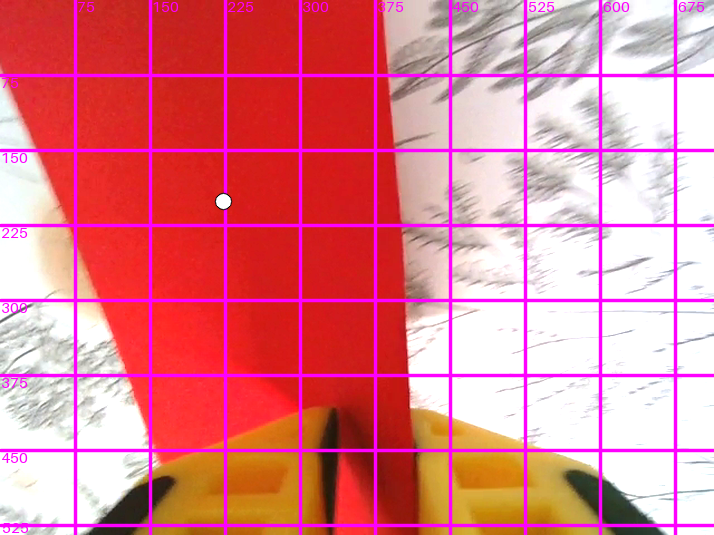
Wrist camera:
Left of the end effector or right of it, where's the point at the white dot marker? Left
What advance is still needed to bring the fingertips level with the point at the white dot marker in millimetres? ~33 mm
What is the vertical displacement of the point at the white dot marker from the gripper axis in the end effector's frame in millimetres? 40 mm up
